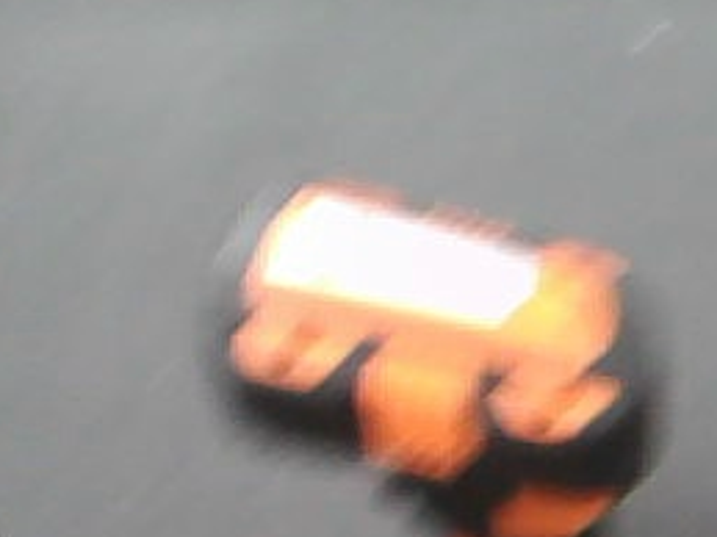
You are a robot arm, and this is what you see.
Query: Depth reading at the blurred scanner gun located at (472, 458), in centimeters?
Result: 29.1
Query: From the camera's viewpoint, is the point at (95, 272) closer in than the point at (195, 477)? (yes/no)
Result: No
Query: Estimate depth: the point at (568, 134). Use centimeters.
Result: 67.3
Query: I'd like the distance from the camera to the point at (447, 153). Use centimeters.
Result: 67.3
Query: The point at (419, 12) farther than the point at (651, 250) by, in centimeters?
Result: 21.9
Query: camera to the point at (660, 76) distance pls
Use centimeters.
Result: 70.5
